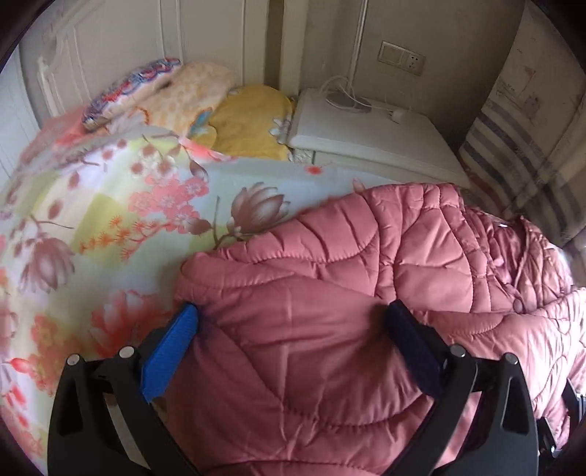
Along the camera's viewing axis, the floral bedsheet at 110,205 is 0.145 metres out.
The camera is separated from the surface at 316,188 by 0.192 metres.
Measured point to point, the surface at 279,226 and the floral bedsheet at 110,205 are 0.150 metres apart.
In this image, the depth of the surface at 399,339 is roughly 0.092 metres.
